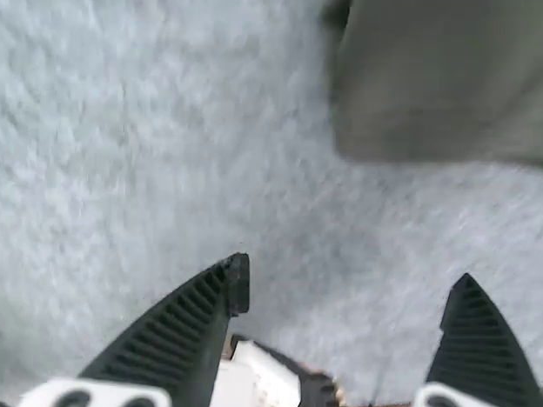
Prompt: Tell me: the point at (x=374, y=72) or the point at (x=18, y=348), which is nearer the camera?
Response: The point at (x=374, y=72)

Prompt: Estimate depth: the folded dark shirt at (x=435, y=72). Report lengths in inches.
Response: 6.2 inches

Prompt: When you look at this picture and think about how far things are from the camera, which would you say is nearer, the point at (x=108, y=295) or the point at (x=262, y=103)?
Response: The point at (x=262, y=103)

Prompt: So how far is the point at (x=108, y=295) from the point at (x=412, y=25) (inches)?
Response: 8.9 inches

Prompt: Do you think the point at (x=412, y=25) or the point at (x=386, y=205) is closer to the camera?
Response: The point at (x=412, y=25)

